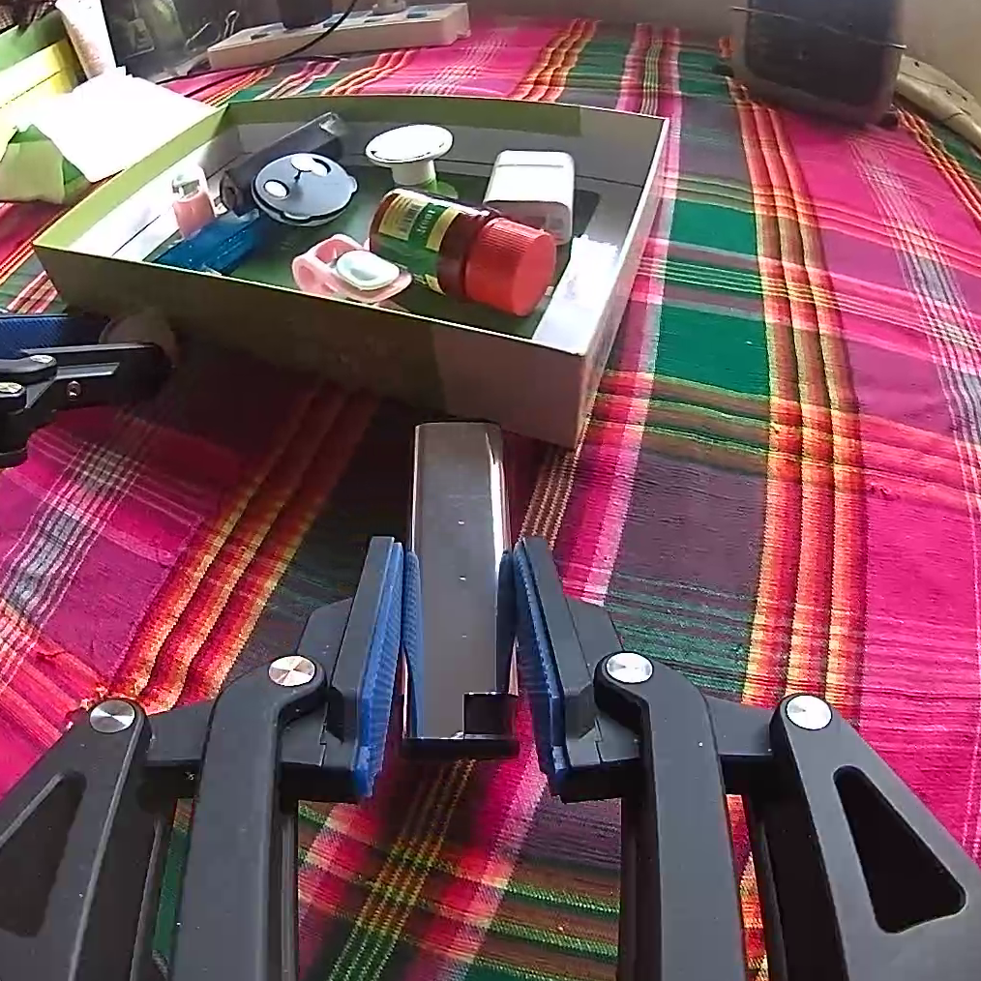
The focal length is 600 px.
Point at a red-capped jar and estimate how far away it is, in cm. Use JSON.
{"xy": [457, 249], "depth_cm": 17.8}
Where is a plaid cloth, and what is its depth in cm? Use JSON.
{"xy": [866, 467], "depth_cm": 14.0}
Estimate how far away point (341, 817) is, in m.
0.102
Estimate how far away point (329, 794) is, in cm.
6.5
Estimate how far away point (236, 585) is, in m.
0.142
